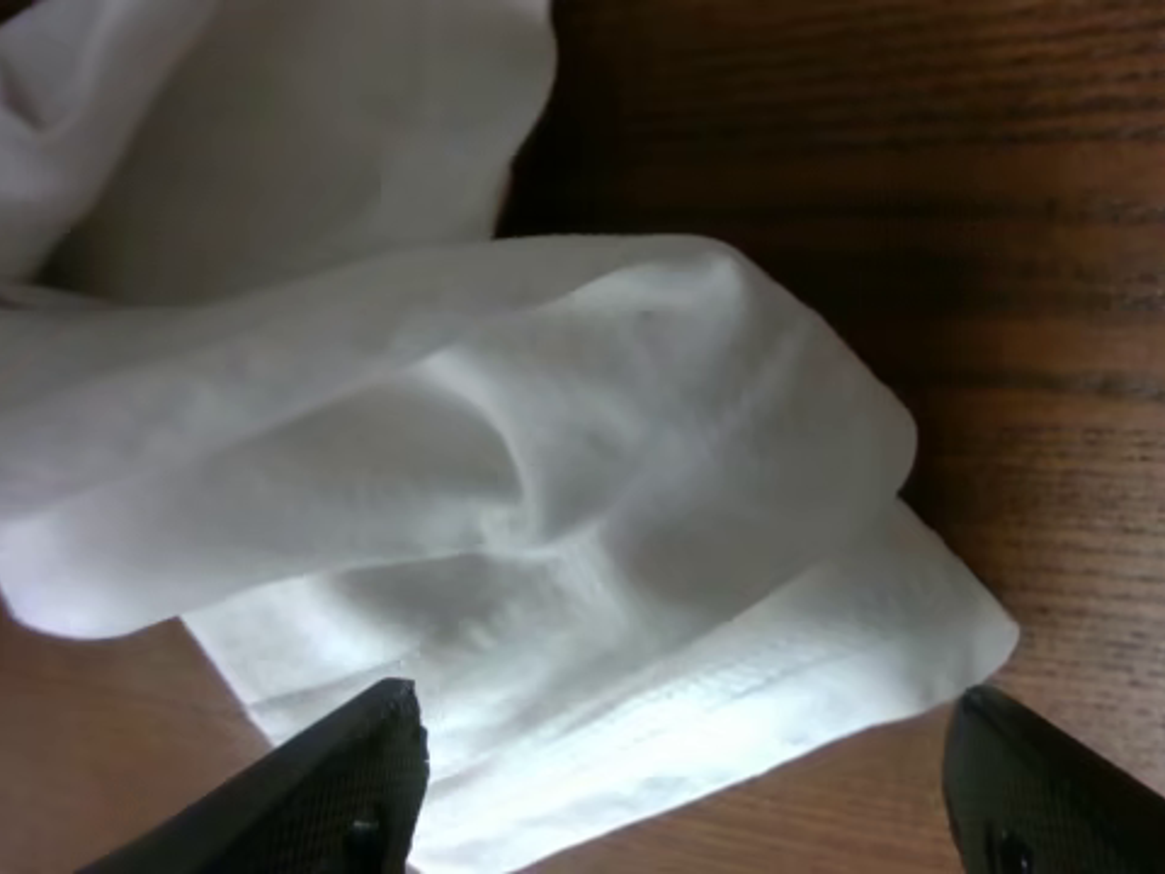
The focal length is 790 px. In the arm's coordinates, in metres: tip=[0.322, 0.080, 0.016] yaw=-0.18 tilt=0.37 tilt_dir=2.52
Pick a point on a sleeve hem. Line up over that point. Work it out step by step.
Sleeve hem: pixel (717, 656)
Going straight down, the gripper lands at: (709, 679)
Offset right in the picture ~ 0.001 m
Offset up in the picture ~ 0.003 m
Picture right, in the arm's axes = (cos(yaw), sin(yaw)) = (cos(-0.18), sin(-0.18)) = (0.984, -0.179)
Picture up, in the arm's axes = (-sin(yaw), cos(yaw)) = (0.179, 0.984)
Move = offset right * picture right + offset up * picture up = 0.001 * (0.984, -0.179) + 0.003 * (0.179, 0.984) = (0.002, 0.003) m
New position = tip + move = (0.322, 0.080) + (0.002, 0.003) = (0.324, 0.083) m
Distance to move = sqrt(0.002**2 + 0.003**2) = 0.004 m
Lined up to begin with (within 0.02 m)? 0.004 < 0.02, so yes
